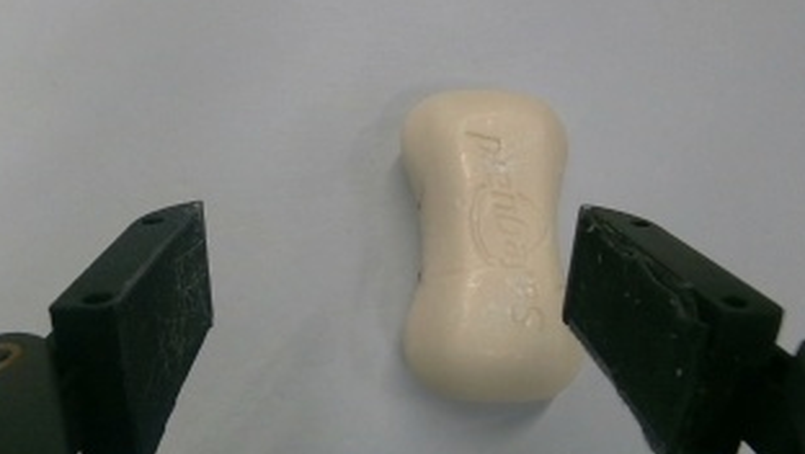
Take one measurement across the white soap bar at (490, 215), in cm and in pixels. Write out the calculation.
Real size ≈ 9.0 cm
Edge pixels: (489, 91), (493, 400)
Size in pixels = √((493 - 489)² + (400 - 91)²) = 309 px
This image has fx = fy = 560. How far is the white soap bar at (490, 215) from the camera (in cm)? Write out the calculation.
Depth = focal length × real size / size in pixels = 560 × 9.0 / 309 = 16.3 cm
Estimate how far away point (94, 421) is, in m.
0.076
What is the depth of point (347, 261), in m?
0.182
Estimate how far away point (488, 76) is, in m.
0.199
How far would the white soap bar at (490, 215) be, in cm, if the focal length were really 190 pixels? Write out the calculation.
Depth = focal length × real size / size in pixels = 190 × 9.0 / 309 = 5.5 cm
